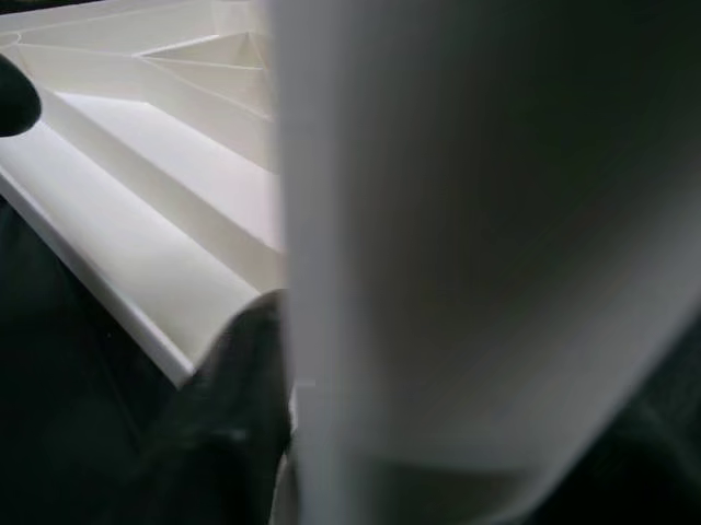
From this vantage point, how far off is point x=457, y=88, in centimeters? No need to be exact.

About 9 centimeters.

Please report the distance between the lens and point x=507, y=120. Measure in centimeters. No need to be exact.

About 9 centimeters from the camera.

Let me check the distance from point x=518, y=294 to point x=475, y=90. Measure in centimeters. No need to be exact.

The distance is about 5 centimeters.

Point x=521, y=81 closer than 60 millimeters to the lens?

No.

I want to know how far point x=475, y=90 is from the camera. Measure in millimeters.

Estimated at 88 millimeters.

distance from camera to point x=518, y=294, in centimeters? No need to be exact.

Maybe 10 centimeters.

